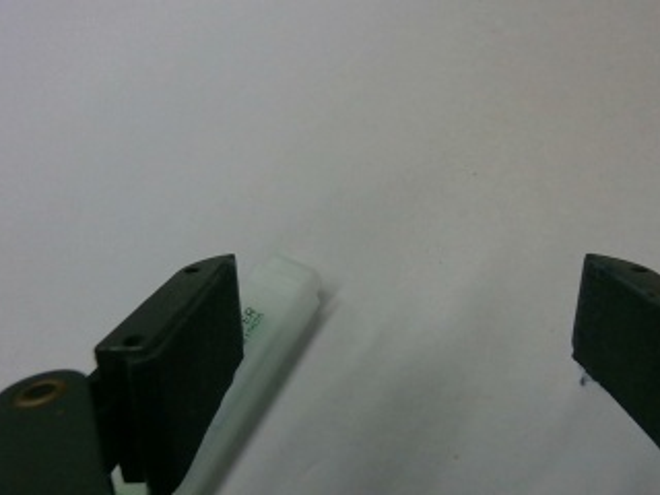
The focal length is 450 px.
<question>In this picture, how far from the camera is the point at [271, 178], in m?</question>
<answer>about 0.189m</answer>
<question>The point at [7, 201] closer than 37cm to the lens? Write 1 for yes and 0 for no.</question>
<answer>1</answer>
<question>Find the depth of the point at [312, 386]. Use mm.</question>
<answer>about 141mm</answer>
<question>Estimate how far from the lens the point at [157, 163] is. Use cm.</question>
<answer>about 20.4cm</answer>
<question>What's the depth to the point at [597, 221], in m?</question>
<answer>about 0.152m</answer>
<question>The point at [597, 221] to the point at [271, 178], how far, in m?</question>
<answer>about 0.127m</answer>
